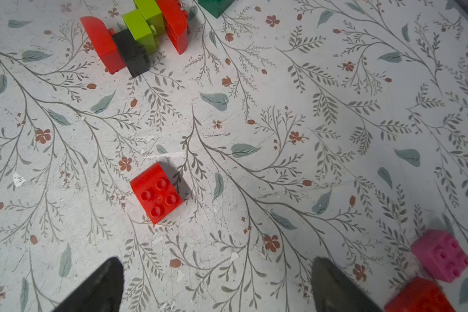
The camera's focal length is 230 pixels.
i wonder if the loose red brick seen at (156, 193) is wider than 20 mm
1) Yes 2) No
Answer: 1
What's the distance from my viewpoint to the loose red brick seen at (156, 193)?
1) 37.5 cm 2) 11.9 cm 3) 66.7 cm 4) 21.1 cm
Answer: 4
